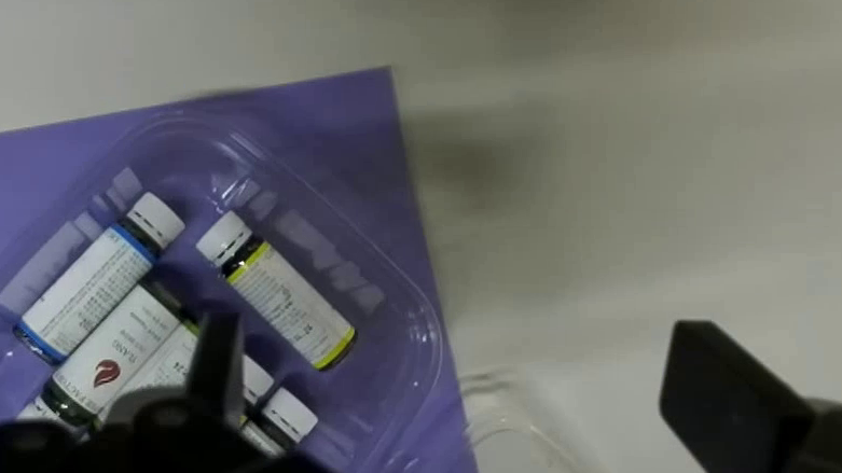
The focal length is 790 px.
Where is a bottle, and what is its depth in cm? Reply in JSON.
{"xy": [293, 307], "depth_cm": 33.2}
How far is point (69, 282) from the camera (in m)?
0.314
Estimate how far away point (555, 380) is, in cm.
38.6
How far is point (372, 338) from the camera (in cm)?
36.2
